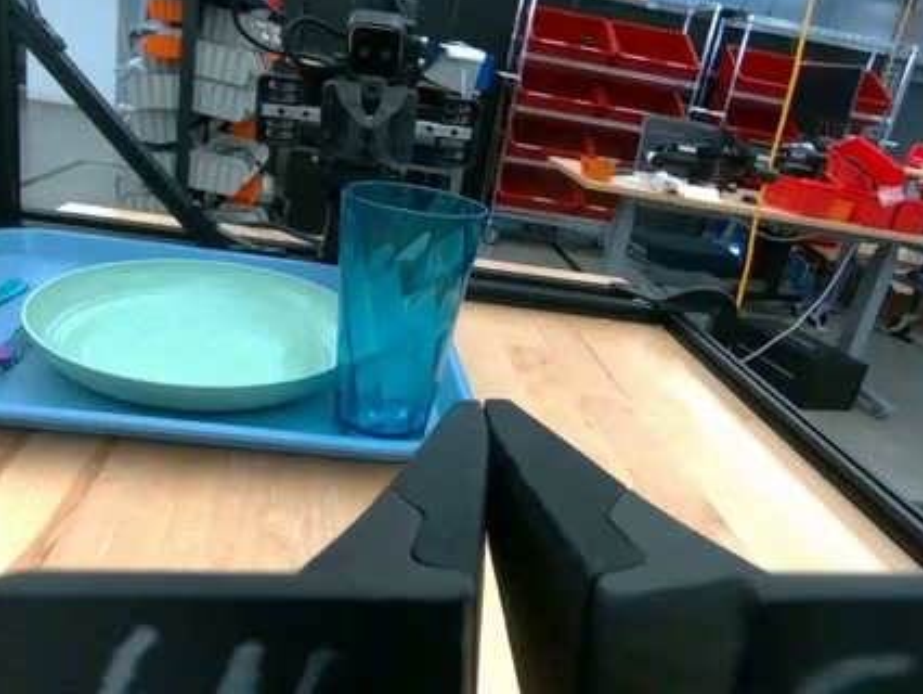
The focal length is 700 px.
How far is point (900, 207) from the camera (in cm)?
235.3
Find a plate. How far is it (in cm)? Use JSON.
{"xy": [178, 335], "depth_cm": 54.2}
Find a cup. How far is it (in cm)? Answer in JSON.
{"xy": [410, 226], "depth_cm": 38.2}
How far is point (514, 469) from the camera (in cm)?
8.2
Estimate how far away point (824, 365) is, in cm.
263.5
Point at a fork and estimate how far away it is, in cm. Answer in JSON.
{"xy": [1, 356], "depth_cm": 46.2}
